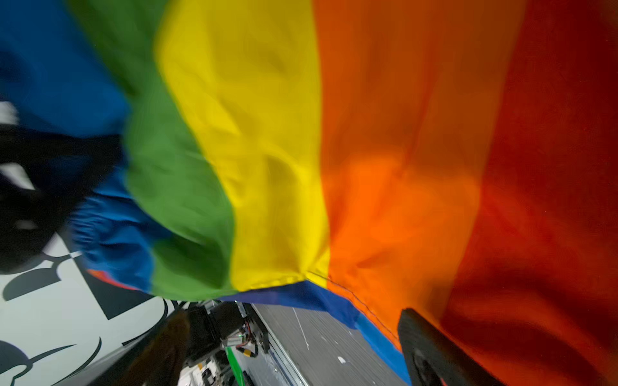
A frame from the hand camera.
Question: Which one's further back, pixel <344, 368> or pixel <408, 311>?
Answer: pixel <344, 368>

Question: Which one's further back, pixel <376, 356> or pixel <442, 309>?
Answer: pixel <376, 356>

Question: Which one's further back, pixel <324, 238> or pixel <145, 372>?
Answer: pixel <324, 238>

Question: So how far away from us is pixel <514, 101> in this picture? Round it.
Answer: Depth: 6 cm.

